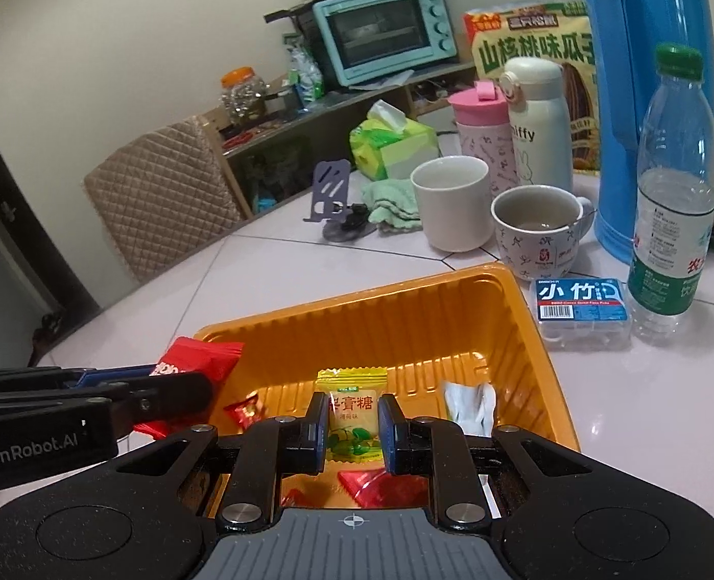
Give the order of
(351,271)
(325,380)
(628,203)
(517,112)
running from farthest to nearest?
(351,271) → (517,112) → (628,203) → (325,380)

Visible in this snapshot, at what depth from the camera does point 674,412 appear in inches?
7.85

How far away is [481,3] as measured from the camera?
2.966 feet

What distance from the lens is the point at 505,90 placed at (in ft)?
1.084

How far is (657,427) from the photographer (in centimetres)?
19.8

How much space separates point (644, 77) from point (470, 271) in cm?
21.3

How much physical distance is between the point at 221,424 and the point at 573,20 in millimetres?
589

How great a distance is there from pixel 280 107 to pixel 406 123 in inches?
25.79

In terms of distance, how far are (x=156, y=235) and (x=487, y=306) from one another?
3.698 ft

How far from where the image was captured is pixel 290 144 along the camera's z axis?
137.0 centimetres

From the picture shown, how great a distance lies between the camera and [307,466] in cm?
9.0

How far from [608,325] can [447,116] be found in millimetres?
1085

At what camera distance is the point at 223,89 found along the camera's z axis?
1.081 m

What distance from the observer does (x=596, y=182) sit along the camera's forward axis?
44.1 centimetres

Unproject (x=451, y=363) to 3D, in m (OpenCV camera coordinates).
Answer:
(0.077, 0.059, 0.300)

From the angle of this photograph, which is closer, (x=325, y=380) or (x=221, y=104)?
(x=325, y=380)

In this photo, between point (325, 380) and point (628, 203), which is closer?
point (325, 380)

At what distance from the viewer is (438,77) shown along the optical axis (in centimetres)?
115.3

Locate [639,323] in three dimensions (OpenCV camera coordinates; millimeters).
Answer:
(230, 24, 248)

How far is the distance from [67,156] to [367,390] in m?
1.469

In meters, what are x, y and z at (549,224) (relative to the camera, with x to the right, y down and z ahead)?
(0.190, -0.067, 0.341)

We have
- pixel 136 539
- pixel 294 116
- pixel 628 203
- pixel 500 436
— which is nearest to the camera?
pixel 136 539
